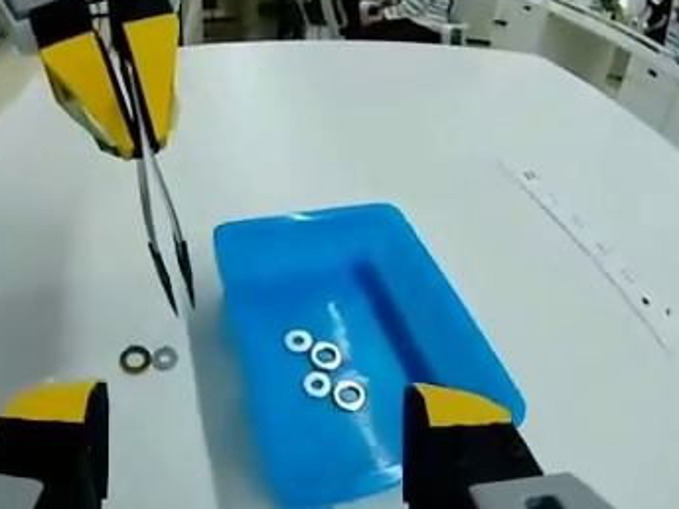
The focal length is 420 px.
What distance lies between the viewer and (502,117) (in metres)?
0.565

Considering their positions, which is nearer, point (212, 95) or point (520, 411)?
point (520, 411)

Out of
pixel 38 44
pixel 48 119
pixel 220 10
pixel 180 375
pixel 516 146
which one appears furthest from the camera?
pixel 220 10

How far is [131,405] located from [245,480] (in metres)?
0.075

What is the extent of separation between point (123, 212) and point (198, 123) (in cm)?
16.7

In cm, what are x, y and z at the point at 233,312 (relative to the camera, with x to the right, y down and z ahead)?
(-5.6, 3.2, 21.9)

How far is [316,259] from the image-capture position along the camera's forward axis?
28.5 cm

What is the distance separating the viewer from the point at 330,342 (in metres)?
0.253

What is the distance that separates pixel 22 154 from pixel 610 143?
33.33 inches

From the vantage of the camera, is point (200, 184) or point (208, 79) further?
point (208, 79)

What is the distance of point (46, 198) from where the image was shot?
0.988 ft

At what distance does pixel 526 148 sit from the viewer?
0.499 meters

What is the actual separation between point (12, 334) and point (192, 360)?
12.4 cm

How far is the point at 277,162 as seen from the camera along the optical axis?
0.390 metres

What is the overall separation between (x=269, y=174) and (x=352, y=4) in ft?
7.261

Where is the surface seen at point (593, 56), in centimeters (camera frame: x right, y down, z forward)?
(212.5, -145.3, 262.0)

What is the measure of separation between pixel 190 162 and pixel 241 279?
16.8 centimetres

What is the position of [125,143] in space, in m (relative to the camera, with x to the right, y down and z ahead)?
(-0.066, -0.034, 0.113)

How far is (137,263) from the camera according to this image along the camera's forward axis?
0.894 feet

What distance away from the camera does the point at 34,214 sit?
286mm

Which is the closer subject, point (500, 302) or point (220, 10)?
point (500, 302)

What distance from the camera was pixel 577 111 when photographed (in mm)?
668

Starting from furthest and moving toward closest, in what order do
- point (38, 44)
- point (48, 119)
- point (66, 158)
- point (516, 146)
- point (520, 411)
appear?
point (516, 146), point (48, 119), point (66, 158), point (520, 411), point (38, 44)
